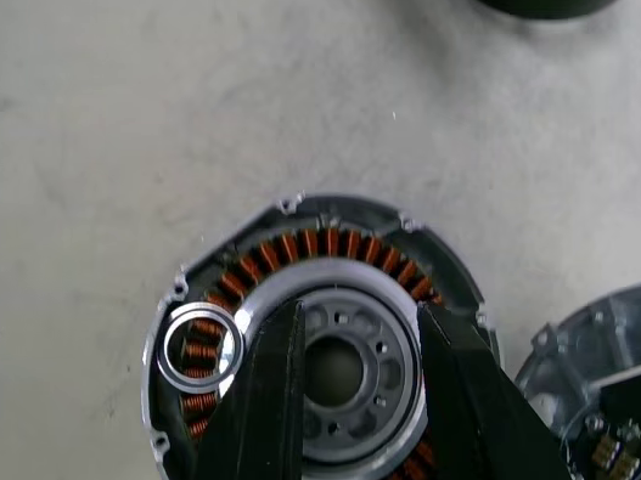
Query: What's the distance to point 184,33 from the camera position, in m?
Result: 0.140 metres.
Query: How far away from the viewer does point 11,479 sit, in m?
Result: 0.101 metres.
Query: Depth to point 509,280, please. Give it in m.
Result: 0.159 metres.
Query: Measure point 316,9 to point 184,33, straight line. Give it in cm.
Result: 4.7 centimetres.
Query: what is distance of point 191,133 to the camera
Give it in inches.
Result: 5.3 inches.
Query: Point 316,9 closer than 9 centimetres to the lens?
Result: No.
